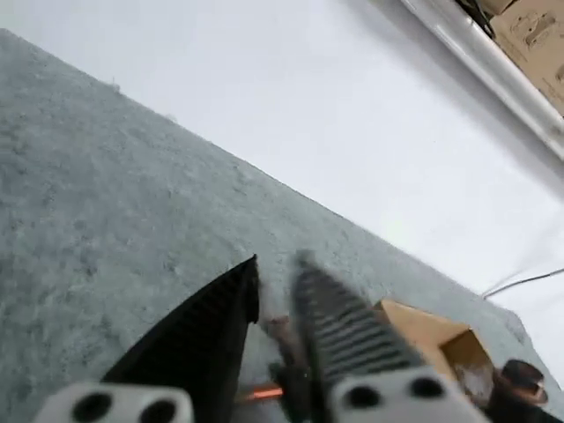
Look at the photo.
distance camera to the box located at (424, 330):
410 mm
camera range to pixel (476, 385):
408 mm
pixel (81, 32)-to-pixel (555, 88) depth gap:
67 mm
sensor-to-pixel (254, 97) distance:
429 mm
closer one (pixel (102, 104), pixel (193, 289)):
pixel (193, 289)
Euclidean pixel (254, 97)–the box located at (424, 330):
303 mm
pixel (24, 26) camera range:
359 mm
pixel (193, 289) to pixel (555, 88) dist:
439 mm
